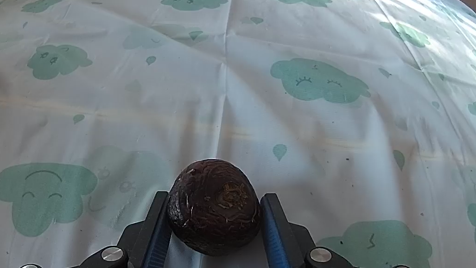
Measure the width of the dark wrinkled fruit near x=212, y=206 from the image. 35 mm wide.
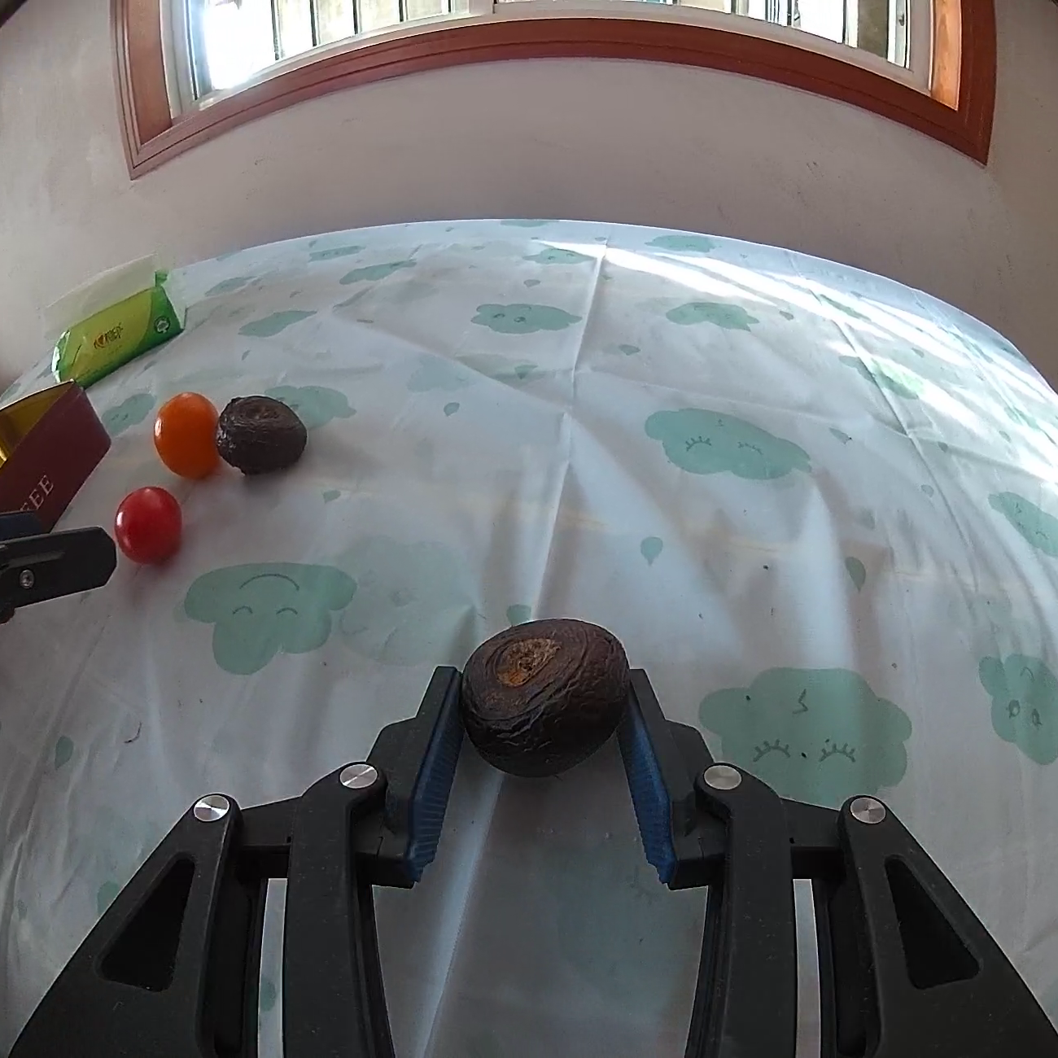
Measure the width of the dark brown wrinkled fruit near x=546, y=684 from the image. 36 mm wide.
